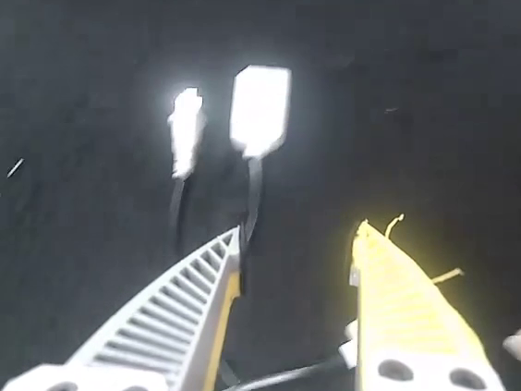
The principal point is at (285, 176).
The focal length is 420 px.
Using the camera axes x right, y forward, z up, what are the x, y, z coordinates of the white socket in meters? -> (-0.016, 0.288, 0.044)
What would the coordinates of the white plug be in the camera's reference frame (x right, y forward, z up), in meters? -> (-0.066, 0.283, 0.031)
